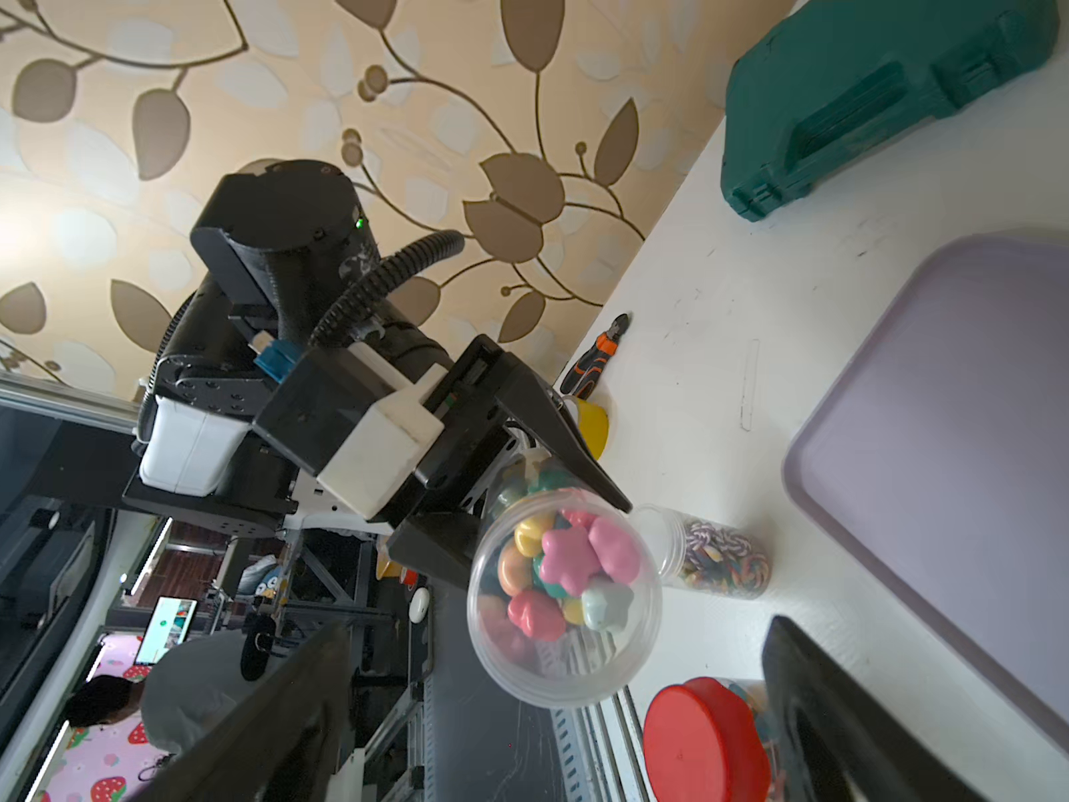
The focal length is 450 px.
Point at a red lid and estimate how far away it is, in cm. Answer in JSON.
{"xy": [705, 753], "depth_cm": 24.5}
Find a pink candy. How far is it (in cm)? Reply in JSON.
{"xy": [611, 541], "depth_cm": 15.1}
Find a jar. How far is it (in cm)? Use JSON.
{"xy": [709, 558], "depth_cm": 34.1}
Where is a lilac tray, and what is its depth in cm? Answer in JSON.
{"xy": [981, 460], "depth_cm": 27.8}
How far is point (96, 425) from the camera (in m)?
0.722
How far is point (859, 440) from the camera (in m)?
0.341
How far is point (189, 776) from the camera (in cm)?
5.9
